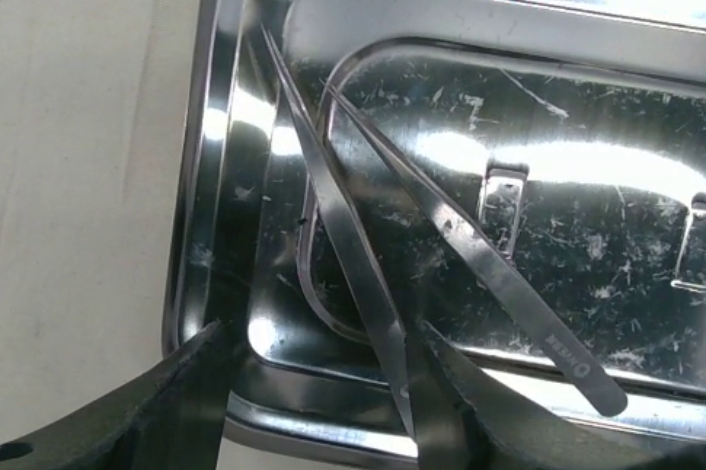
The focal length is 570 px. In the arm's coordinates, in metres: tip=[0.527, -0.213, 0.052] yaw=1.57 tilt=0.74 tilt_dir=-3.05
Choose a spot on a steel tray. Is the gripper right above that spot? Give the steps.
Steel tray: pixel (593, 74)
Spot straight below the gripper: (330, 307)
Error right in the picture: about 0.074 m
Error up in the picture: about 0.069 m
Picture right, in the arm's axes = (cos(yaw), sin(yaw)) = (cos(1.57), sin(1.57)) = (0.001, 1.000)
Picture up, in the arm's axes = (-sin(yaw), cos(yaw)) = (-1.000, 0.001)
Move = error right * picture right + error up * picture up = 0.074 * (0.001, 1.000) + 0.069 * (-1.000, 0.001) = (-0.069, 0.074) m
Target = tip + move = (0.527, -0.213) + (-0.069, 0.074) = (0.458, -0.139) m
Distance to move = sqrt((-0.069)^2 + 0.074^2) = 0.101 m
Lined up (within 0.02 m)? 0.101 >= 0.02, so no
